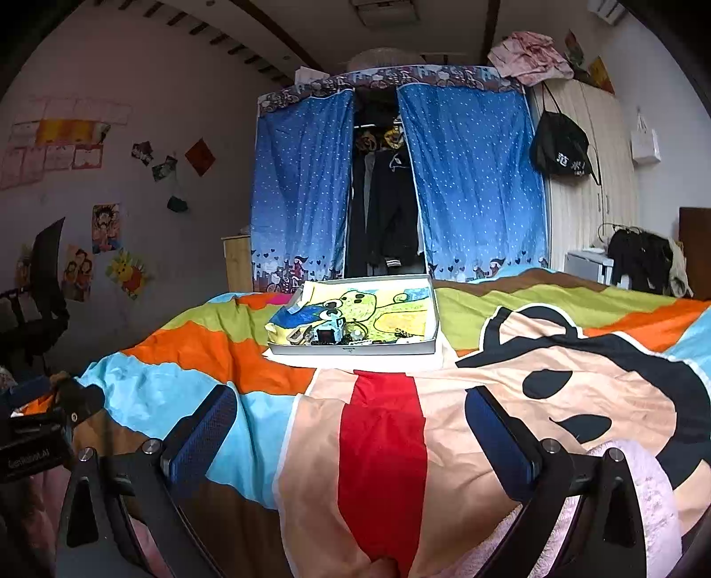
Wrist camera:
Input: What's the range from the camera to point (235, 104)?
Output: ~2.372 m
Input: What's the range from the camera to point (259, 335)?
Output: ~0.663 m
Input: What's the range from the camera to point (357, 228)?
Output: ~1.371 m
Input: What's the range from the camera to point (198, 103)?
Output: ~1.889 m
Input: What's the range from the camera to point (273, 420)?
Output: ~0.366 m
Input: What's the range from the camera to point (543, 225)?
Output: ~1.050 m
